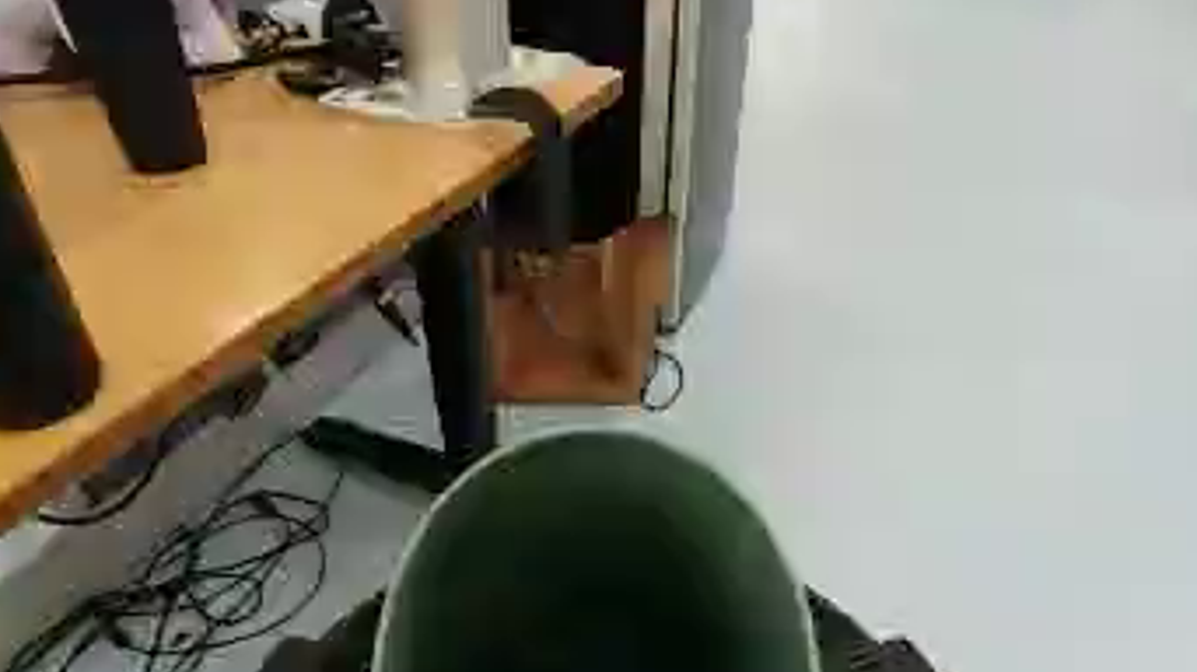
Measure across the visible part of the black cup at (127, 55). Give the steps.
Actual size ≈ 8.2 cm
Edge pixels: (78, 68), (180, 43)
Size in the image = √((180 - 78)² + (68 - 43)²) = 105 px
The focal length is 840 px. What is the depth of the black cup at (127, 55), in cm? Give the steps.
Distance from the camera = focal length · actual size / size in the image = 840 · 8.2 / 105 = 65.6 cm
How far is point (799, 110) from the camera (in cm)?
293.5
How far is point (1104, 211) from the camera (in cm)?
233.4
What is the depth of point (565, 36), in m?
1.508
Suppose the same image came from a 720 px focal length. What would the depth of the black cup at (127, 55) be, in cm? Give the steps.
Distance from the camera = focal length · actual size / size in the image = 720 · 8.2 / 105 = 56.2 cm
